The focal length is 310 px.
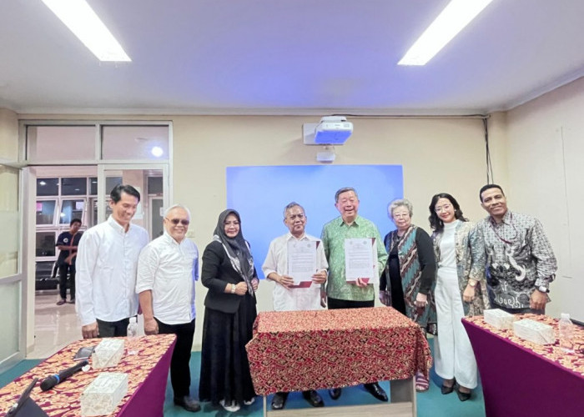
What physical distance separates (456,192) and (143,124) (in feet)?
12.9

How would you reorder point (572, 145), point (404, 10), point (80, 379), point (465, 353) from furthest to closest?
1. point (572, 145)
2. point (465, 353)
3. point (404, 10)
4. point (80, 379)

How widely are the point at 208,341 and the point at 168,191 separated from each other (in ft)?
6.52

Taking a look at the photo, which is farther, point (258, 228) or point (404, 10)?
point (258, 228)

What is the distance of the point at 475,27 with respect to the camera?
224cm

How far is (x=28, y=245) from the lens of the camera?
361 centimetres

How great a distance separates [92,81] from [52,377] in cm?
260

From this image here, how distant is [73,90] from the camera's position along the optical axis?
10.1 ft

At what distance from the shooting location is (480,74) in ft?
9.82

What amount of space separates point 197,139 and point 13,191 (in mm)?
2080

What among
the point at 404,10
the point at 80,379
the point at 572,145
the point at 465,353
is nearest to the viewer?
the point at 80,379

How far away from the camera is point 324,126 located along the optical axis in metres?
3.31

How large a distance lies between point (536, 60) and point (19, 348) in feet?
19.4

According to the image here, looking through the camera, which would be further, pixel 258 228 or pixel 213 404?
pixel 258 228

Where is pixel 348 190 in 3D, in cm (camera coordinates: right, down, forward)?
(46, -15, 255)

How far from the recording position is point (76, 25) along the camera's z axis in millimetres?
2131

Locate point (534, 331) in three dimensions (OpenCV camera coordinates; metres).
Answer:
(1.22, 0.62, 1.58)

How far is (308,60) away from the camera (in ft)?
8.64

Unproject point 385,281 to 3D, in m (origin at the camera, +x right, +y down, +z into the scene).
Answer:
(0.83, 0.64, 2.78)

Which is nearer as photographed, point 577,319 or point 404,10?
point 404,10

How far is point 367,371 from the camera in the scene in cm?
182

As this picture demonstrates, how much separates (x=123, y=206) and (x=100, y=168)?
1.74 meters

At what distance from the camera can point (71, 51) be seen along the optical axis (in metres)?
2.40
